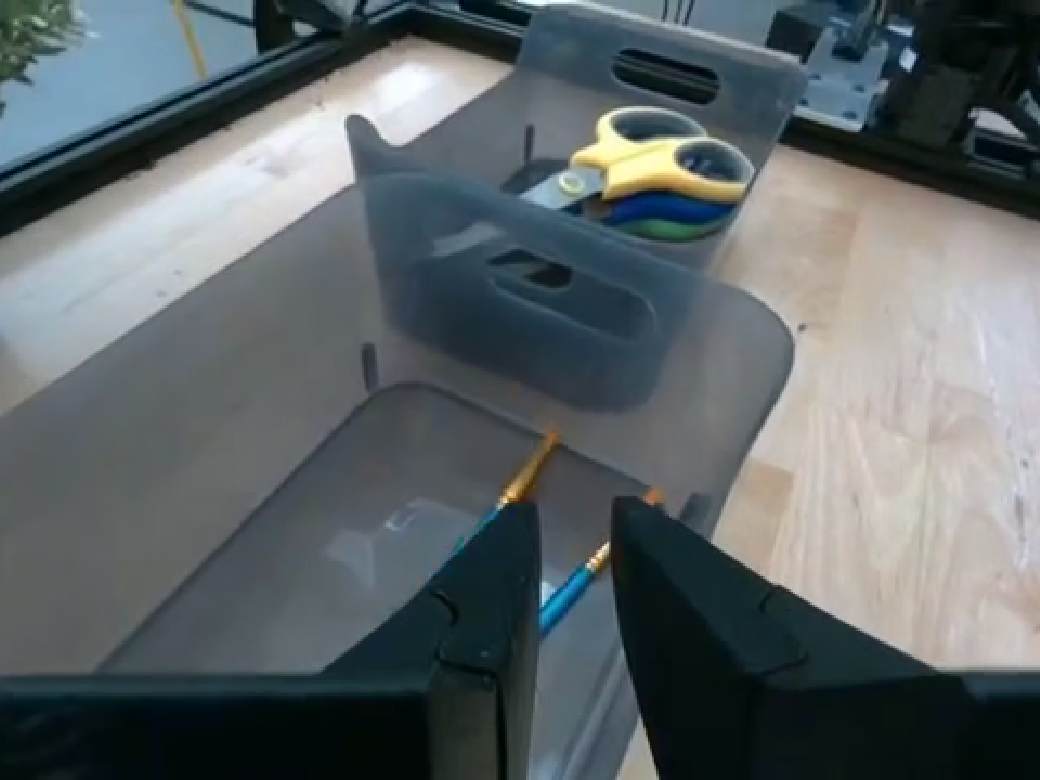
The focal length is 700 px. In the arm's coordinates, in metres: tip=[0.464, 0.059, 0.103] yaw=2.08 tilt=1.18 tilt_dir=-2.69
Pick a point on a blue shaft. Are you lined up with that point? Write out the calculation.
Blue shaft: at (568, 594)
Going straight down, the gripper lands at: (492, 769)
Offset right in the image ≈ 0.021 m
Offset up in the image ≈ 0.049 m
Image right, in the arm's axes = (cos(yaw), sin(yaw)) = (cos(2.08), sin(2.08)) = (-0.487, 0.873)
Image up, in the arm's axes = (-sin(yaw), cos(yaw)) = (-0.873, -0.487)
Move = offset right · image right + offset up · image up = 0.021 · (-0.487, 0.873) + 0.049 · (-0.873, -0.487) = (-0.053, -0.006) m
Target = tip + move = (0.464, 0.059) + (-0.053, -0.006) = (0.411, 0.053) m
Distance to move = √((-0.053)² + (-0.006)²) = 0.053 m
Lined up (within 0.02 m)? 0.053 ≥ 0.02, so no
